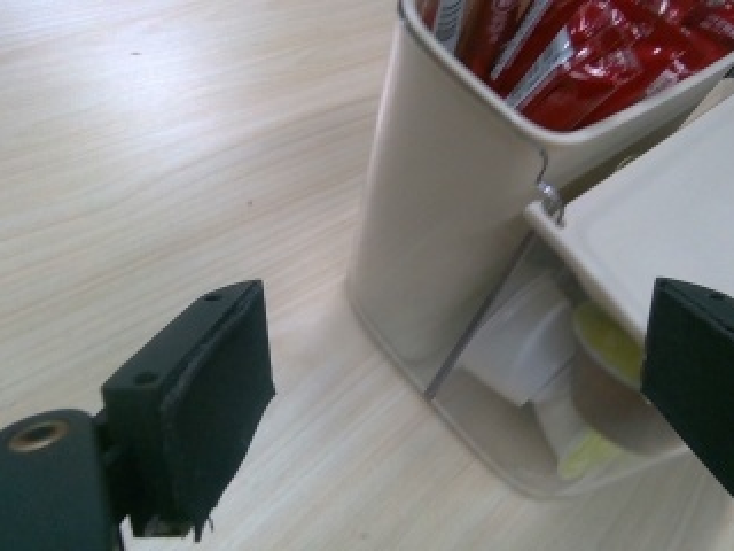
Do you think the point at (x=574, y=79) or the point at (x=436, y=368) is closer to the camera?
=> The point at (x=574, y=79)
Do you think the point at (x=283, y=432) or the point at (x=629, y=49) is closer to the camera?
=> The point at (x=629, y=49)
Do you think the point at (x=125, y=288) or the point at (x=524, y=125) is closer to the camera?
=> The point at (x=524, y=125)
